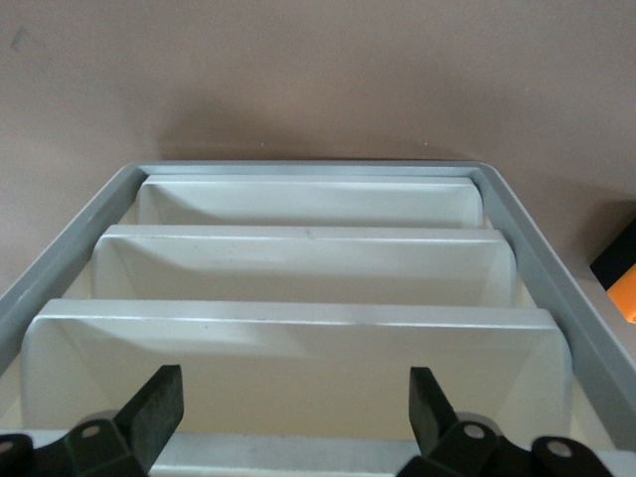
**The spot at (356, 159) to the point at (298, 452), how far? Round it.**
Approximately 22 cm.

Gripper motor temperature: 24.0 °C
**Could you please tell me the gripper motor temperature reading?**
It is 24.0 °C.

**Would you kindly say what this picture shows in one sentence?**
Two black gripper fingers reach over a grey-framed white unit with a row of drawer-like or bin-like compartments, set against a plain brownish surface, with a black and orange object at the right edge.

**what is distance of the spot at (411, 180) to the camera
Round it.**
It's about 29 cm away.

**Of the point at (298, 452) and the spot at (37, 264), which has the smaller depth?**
That would be the point at (298, 452).

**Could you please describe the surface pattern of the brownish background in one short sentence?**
It looks mostly plain, with soft shadows and a few faint marks.

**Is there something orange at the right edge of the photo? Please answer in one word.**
Yes

